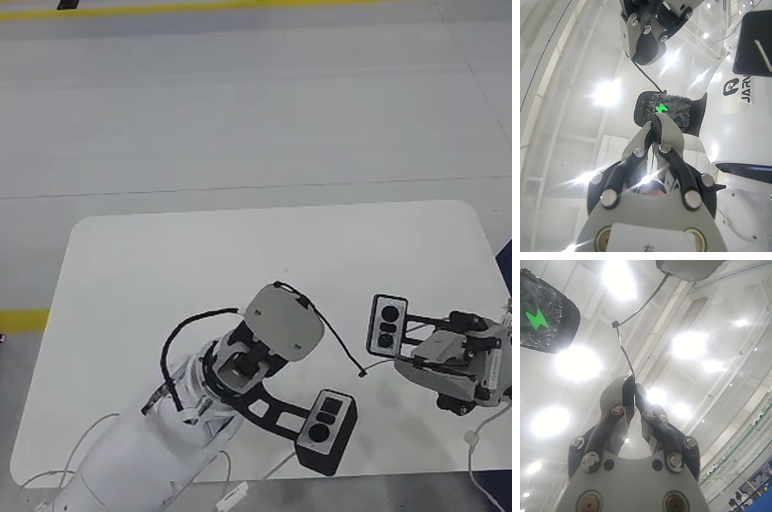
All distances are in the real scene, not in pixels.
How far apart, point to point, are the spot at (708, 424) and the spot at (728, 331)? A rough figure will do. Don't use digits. three hundred forty centimetres
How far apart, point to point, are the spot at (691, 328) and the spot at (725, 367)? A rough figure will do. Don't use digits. one hundred eighty-nine centimetres
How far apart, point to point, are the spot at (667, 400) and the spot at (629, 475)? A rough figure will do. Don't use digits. four hundred forty-five centimetres
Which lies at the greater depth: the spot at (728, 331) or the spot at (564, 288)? the spot at (728, 331)
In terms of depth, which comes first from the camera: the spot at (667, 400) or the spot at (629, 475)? the spot at (629, 475)
